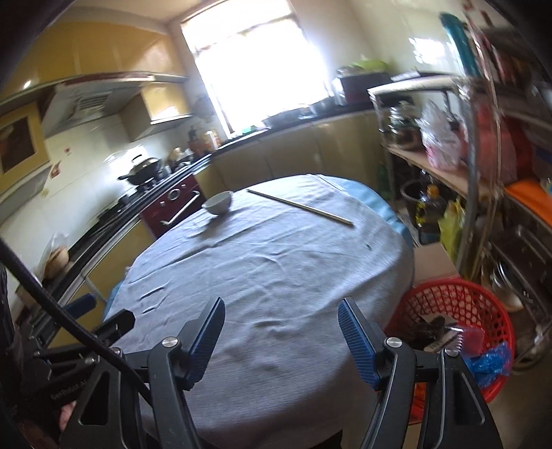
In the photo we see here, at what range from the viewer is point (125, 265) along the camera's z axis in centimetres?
72.7

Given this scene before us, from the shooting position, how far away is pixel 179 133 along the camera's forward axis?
195.9 centimetres

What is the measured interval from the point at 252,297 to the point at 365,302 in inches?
7.37

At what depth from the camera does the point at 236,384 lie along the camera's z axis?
226 mm

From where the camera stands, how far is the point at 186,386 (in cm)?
6.1

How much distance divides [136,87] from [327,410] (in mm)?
1897

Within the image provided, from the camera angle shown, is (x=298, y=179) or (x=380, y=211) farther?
(x=298, y=179)

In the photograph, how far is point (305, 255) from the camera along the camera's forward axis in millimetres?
396

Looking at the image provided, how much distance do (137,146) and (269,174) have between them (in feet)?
4.10

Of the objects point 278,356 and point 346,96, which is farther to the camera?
point 346,96

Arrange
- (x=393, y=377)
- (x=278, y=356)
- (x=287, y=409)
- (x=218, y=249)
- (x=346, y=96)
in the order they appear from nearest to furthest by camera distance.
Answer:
(x=393, y=377) → (x=287, y=409) → (x=278, y=356) → (x=218, y=249) → (x=346, y=96)

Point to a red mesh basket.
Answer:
(483, 311)

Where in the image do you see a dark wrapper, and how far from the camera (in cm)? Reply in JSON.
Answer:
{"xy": [431, 330], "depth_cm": 24.2}

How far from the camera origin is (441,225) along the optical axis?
0.57 m

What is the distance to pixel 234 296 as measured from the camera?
37.0 centimetres

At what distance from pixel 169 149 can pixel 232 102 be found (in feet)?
2.74

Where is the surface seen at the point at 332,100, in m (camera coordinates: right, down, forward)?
(0.476, -1.271, 1.530)

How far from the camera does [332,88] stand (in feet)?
5.29

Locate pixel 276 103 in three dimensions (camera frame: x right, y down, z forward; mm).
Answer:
(-31, -1447, 1845)
